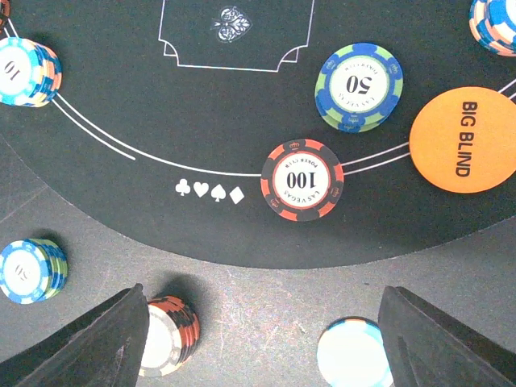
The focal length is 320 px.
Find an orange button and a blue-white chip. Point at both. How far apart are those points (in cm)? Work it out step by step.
Orange button: at (463, 133), depth: about 14.4 cm
Blue-white chip: at (351, 358), depth: about 16.2 cm
Gap in the image plane: about 12.2 cm
Depth gap = 16.2 - 14.4 = 1.8 cm
Straight-line distance = sqrt(gap in the image plane^2 + depth gap^2) = sqrt(12.2^2 + 1.8^2) = 12.3 cm
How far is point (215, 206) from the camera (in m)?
0.178
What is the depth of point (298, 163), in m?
0.153
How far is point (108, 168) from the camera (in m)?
0.193
